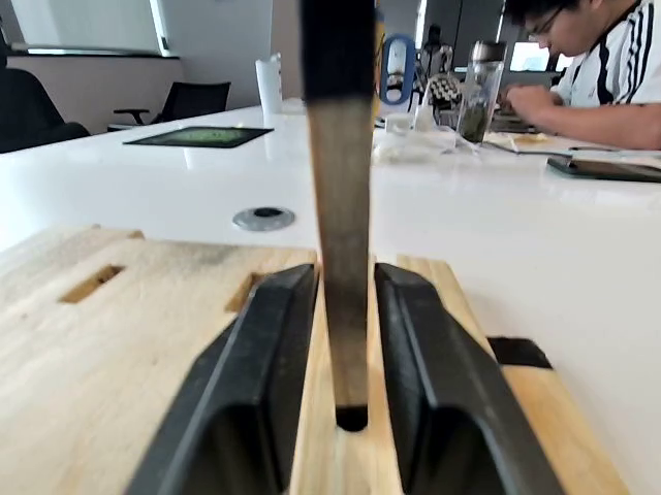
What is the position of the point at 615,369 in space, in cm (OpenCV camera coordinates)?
(13.2, 5.1, 14.9)

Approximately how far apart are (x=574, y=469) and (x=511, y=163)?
51.7cm

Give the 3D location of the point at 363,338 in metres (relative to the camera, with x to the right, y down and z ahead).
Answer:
(0.008, 0.022, 0.092)

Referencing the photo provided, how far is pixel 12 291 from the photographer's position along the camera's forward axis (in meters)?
0.163

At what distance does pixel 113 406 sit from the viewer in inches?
4.01

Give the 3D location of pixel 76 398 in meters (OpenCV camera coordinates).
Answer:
(-0.087, 0.046, 0.105)

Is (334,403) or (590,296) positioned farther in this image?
(590,296)

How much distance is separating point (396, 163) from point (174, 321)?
0.448 metres

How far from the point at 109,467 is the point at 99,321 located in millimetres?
74

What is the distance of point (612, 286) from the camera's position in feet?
0.689

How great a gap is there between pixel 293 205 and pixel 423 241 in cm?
14.6

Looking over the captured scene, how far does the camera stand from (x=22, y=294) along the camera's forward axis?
0.159 meters

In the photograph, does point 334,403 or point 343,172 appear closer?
point 343,172

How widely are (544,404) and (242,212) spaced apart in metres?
0.272

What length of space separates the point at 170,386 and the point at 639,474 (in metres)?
0.168

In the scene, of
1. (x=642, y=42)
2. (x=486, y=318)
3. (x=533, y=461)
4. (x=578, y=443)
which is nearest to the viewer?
(x=533, y=461)

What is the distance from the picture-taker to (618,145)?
2.060ft

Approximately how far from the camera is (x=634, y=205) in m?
0.342

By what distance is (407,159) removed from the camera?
1.731 feet

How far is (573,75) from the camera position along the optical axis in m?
0.823

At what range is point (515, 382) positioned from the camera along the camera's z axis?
0.124m

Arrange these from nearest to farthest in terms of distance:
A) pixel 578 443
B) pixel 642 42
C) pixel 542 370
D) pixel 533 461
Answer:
1. pixel 533 461
2. pixel 578 443
3. pixel 542 370
4. pixel 642 42

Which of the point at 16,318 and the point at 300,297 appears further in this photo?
the point at 16,318
